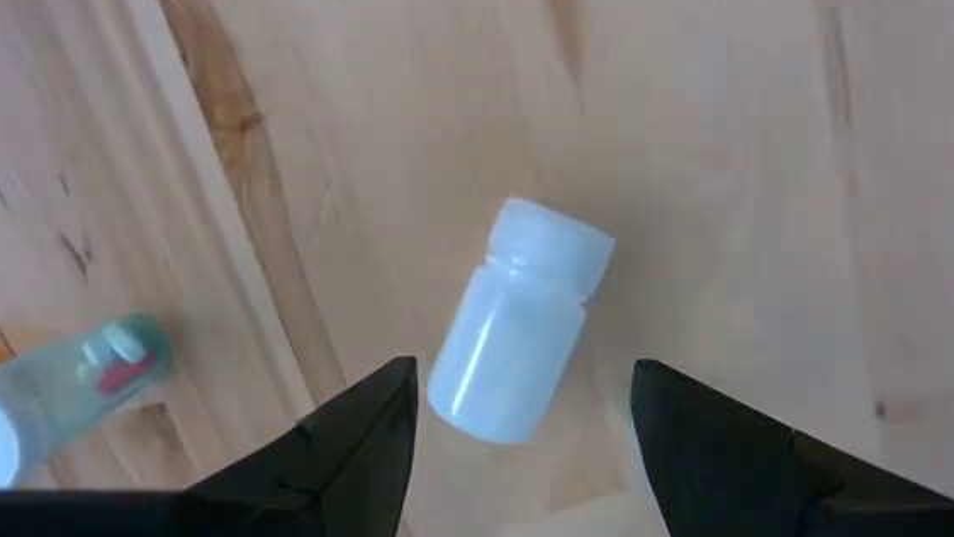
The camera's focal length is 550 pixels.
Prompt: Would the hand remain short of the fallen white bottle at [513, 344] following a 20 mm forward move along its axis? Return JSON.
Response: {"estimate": true}

